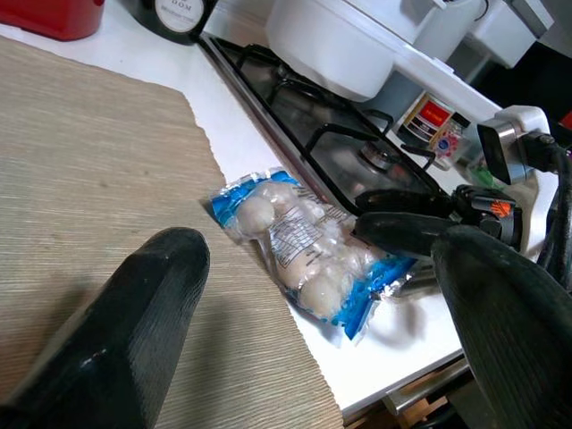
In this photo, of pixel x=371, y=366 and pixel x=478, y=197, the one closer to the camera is pixel x=371, y=366.
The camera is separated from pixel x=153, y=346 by 66 mm.
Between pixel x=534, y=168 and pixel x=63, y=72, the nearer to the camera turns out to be pixel x=534, y=168.
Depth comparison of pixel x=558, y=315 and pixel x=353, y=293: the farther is pixel x=353, y=293.
